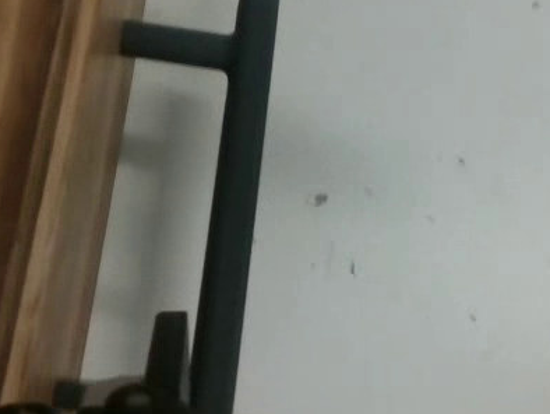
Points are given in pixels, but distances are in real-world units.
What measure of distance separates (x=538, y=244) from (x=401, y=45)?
0.11 m

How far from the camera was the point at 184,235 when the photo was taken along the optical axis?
0.35 m

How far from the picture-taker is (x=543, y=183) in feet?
1.22

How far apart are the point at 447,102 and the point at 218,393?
17.8cm

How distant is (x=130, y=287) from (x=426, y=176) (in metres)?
0.13

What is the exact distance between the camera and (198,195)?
1.161 ft

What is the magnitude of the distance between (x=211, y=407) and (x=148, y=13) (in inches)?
7.47

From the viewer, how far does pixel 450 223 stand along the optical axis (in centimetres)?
36.2

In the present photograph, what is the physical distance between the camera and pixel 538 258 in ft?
1.19

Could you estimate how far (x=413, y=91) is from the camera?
379 mm

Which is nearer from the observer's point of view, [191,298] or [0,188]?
[0,188]

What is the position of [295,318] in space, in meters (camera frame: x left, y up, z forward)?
(-0.008, -0.045, 0.344)

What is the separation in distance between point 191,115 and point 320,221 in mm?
72

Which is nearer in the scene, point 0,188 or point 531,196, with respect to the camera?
point 0,188

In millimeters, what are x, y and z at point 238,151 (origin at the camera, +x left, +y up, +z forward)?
(13, 19, 289)

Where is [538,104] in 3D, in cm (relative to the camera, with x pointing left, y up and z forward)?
(-11.6, 4.6, 38.3)

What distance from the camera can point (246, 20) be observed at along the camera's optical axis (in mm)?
301

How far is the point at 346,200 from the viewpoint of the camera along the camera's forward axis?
36.1 cm

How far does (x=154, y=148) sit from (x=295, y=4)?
9.6 cm

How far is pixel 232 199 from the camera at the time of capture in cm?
28.5

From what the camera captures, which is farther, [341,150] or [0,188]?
[341,150]
